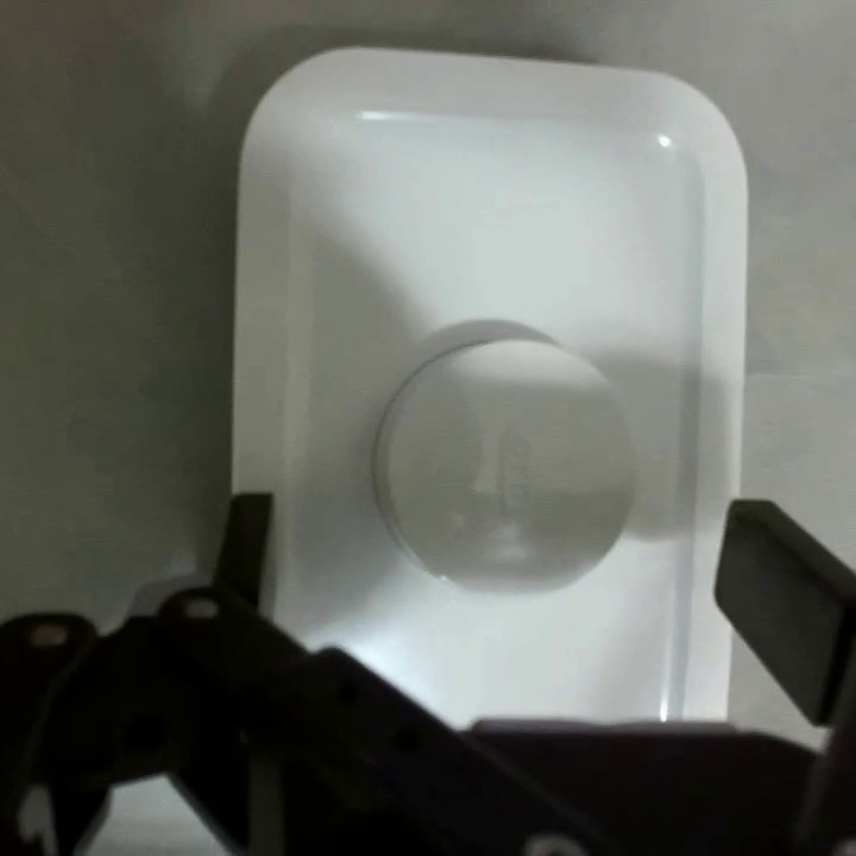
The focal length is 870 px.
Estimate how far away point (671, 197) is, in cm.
18.0
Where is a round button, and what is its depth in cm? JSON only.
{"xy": [503, 449], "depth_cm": 16.7}
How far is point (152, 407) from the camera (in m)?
0.195
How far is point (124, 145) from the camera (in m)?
0.190
